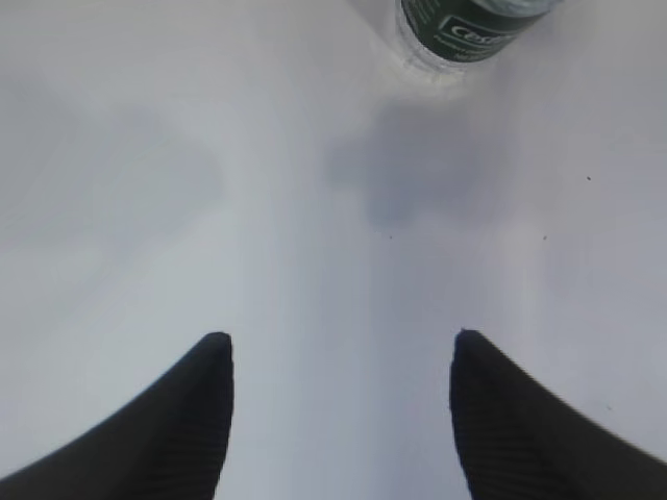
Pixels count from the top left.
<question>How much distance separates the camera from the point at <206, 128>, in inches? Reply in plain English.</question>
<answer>10.3 inches or so.</answer>
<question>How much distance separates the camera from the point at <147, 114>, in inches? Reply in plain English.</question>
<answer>10.2 inches or so.</answer>
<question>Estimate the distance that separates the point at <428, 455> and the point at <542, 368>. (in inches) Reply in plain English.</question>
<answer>~3.0 inches</answer>
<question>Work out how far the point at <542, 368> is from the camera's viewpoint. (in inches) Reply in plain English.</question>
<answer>11.0 inches or so.</answer>
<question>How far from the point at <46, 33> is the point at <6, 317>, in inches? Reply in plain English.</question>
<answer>They're about 5.5 inches apart.</answer>
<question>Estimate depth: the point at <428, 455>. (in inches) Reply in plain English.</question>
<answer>10.8 inches or so.</answer>
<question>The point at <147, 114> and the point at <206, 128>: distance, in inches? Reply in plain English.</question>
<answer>Looks like 1.2 inches.</answer>
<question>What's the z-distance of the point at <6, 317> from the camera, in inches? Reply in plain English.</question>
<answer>About 10.0 inches from the camera.</answer>
